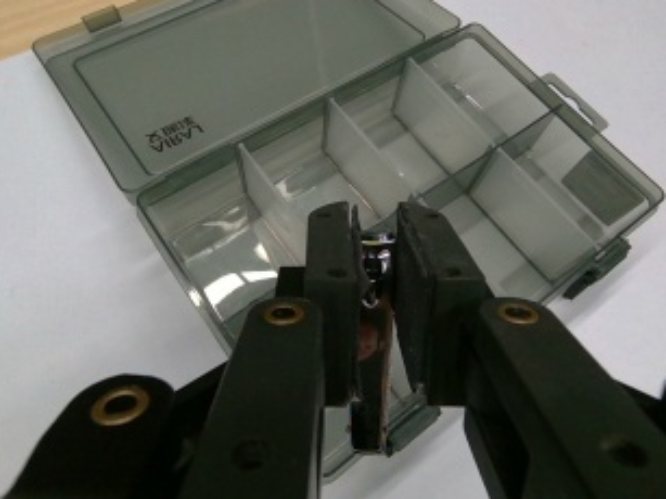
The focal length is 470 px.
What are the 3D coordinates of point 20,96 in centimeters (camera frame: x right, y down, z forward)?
(-16.5, -8.1, 24.9)

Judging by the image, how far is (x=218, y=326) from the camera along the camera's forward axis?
0.562ft

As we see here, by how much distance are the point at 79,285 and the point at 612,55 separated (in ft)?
1.12

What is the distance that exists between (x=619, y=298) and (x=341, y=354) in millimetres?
205

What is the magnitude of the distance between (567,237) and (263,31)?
0.646 ft

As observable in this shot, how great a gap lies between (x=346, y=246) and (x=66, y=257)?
0.582 feet

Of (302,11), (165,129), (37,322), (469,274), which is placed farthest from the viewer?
(302,11)

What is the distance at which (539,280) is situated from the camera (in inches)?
9.05

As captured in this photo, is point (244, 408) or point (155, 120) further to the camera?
point (155, 120)

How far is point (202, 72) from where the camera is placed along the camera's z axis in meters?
0.25

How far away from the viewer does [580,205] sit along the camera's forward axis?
24.8 centimetres

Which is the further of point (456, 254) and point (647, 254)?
point (647, 254)

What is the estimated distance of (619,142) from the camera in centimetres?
27.1

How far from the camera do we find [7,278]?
211 mm

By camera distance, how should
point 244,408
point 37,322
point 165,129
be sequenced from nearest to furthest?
point 244,408
point 37,322
point 165,129

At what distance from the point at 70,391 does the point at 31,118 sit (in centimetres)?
14.4

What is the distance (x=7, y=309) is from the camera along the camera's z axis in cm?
20.5

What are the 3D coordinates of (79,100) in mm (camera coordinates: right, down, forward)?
(-124, -73, 231)

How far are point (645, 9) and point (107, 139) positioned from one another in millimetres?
360

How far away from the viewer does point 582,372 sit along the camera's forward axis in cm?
6.0

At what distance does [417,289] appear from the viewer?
0.09 meters

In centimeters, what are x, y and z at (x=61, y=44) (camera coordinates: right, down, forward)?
(-14.4, -10.9, 25.0)

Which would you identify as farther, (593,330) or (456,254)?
(593,330)
